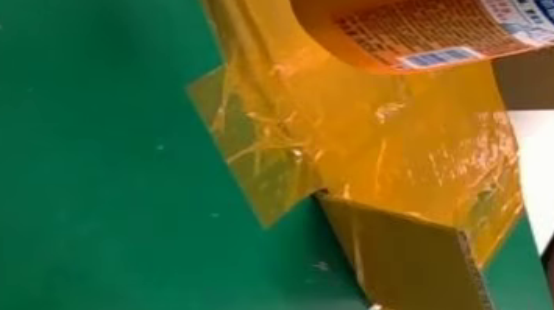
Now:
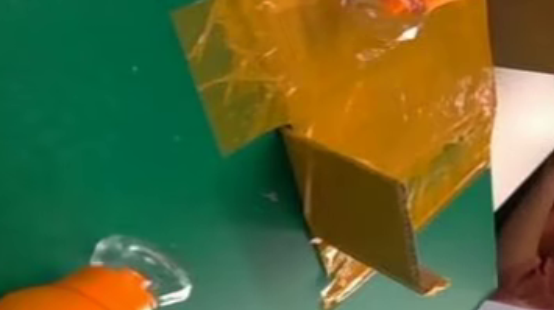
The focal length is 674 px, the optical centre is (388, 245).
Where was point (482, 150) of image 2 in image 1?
[515, 195]
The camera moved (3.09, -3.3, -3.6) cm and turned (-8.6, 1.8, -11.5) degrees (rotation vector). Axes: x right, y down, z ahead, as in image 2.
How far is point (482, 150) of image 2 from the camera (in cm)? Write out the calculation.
Match in image 1: (515, 195)
Lens distortion: small
Without the rotation = (515, 195) rotated by (8.6, -1.8, 11.5) degrees = (513, 118)
Shift in y = 118 − 150 = -32 px
Pixels from centre = 118 − 245 = -127 px
Depth = (focal length × move down − pixels from centre × move ahead) ÷ shift = (674 × (-3.3) − (-127) × (-3.6)) ÷ (-32) = (-2224.2 − 457.2) ÷ (-32) = -2681.4 ÷ (-32) = 83.8 cm
